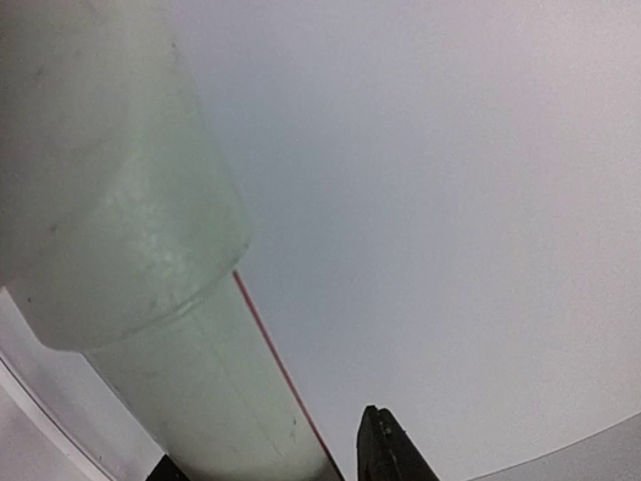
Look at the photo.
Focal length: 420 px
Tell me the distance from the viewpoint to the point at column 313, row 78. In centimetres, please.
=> 39.4 cm
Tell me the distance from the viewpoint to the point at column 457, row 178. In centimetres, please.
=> 44.6 cm
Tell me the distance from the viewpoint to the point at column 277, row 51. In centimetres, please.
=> 38.0 cm
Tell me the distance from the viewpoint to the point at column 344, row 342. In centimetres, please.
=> 55.0 cm
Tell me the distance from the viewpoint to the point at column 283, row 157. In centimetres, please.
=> 43.2 cm
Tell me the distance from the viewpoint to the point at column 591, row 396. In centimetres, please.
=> 64.3 cm
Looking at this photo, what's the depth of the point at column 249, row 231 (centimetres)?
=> 47.0 cm
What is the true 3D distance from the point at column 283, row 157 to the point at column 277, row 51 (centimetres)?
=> 11.2 cm
